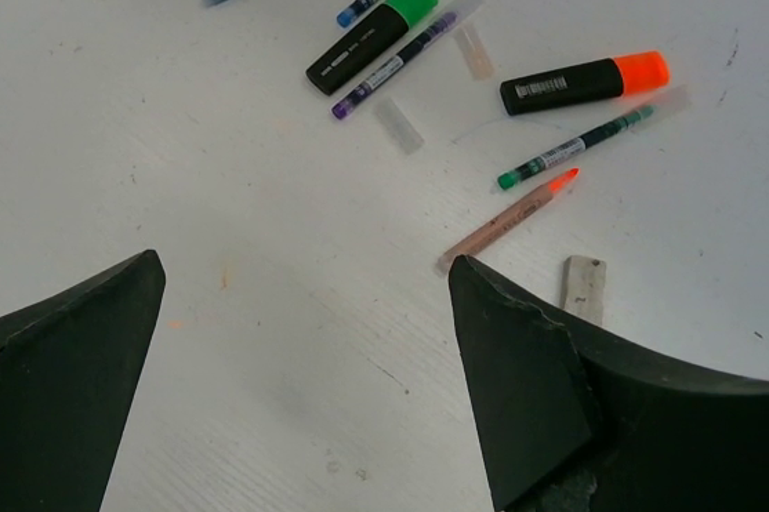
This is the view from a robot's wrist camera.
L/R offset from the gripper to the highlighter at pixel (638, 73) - right: 20.4 cm
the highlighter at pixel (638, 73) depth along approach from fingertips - 20.3 cm
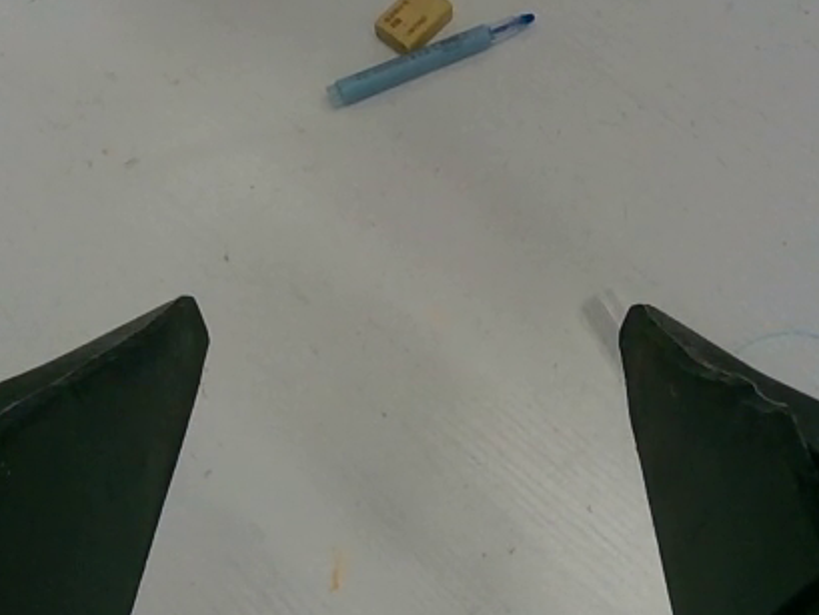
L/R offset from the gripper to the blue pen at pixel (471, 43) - right: 1.8 cm
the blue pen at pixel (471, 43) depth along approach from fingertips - 22.2 cm
